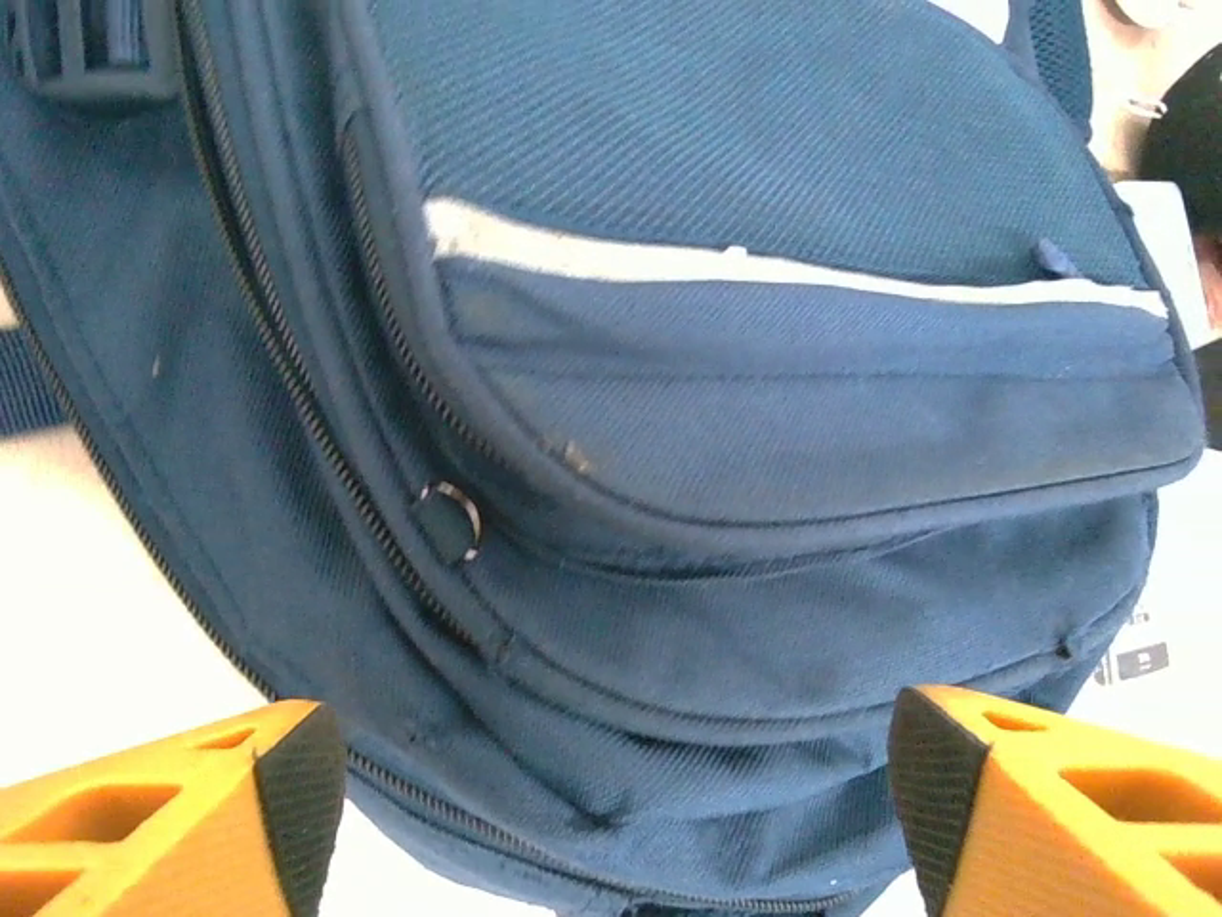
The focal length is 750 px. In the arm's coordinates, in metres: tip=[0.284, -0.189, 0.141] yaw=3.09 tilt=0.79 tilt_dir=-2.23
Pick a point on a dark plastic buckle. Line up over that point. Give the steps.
Dark plastic buckle: pixel (83, 52)
Going straight down, the gripper lands at: (494, 693)
Offset right in the image ≈ -0.074 m
Offset up in the image ≈ 0.115 m
Image right, in the arm's axes = (cos(yaw), sin(yaw)) = (cos(3.09), sin(3.09)) = (-0.999, 0.052)
Image up, in the arm's axes = (-sin(yaw), cos(yaw)) = (-0.052, -0.999)
Move = offset right · image right + offset up · image up = -0.074 · (-0.999, 0.052) + 0.115 · (-0.052, -0.999) = (0.068, -0.119) m
Target = tip + move = (0.284, -0.189) + (0.068, -0.119) = (0.352, -0.308) m
Length of the move = √(0.068² + (-0.119)²) = 0.137 m
Already lined up (within 0.02 m)? 0.137 ≥ 0.02, so no
